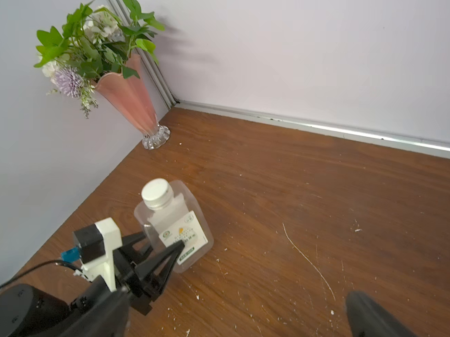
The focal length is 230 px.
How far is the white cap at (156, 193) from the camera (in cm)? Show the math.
Actual size ≈ 4.4 cm
Opposite edges: (149, 182), (165, 206)
Size in pixels = √((165 - 149)² + (206 - 182)²) = 29 px
Distance from the camera = focal length · actual size / size in pixels = 230 · 4.4 / 29 = 34.9 cm
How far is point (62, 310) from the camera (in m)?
0.291
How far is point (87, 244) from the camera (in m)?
0.275
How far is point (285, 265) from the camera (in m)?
0.393
